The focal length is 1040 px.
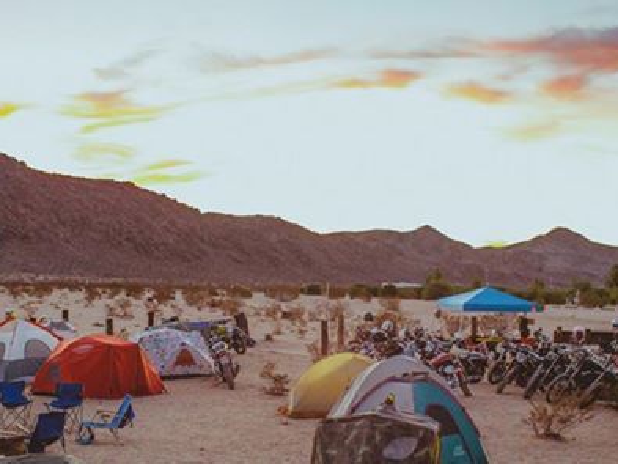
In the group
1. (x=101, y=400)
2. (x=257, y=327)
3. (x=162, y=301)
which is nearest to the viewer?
(x=101, y=400)

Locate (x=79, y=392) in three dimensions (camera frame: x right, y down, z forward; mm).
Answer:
(-3044, 2129, 13927)

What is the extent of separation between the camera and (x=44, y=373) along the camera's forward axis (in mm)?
18748

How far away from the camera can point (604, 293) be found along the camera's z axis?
218ft

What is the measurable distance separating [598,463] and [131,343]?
9259 mm

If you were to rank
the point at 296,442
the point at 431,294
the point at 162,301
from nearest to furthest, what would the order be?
the point at 296,442
the point at 162,301
the point at 431,294

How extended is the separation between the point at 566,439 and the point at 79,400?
22.7 ft

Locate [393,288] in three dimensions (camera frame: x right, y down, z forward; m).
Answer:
(6.27, 4.18, 76.79)

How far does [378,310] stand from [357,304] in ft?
33.3

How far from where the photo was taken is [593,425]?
1638 cm

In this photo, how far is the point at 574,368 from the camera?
723 inches

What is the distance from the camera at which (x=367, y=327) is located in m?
28.9

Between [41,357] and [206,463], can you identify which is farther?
[41,357]

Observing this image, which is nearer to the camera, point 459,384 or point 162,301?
point 459,384

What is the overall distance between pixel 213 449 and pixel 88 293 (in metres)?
50.9

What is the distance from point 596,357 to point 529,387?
4.68 feet

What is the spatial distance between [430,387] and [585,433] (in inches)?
182

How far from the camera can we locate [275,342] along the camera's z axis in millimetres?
32698

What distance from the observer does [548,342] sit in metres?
21.6

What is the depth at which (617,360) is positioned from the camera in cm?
1800

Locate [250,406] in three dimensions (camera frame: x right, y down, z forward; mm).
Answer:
(-1008, 3033, 18145)

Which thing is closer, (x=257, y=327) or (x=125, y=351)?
(x=125, y=351)

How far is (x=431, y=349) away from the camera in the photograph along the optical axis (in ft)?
68.7
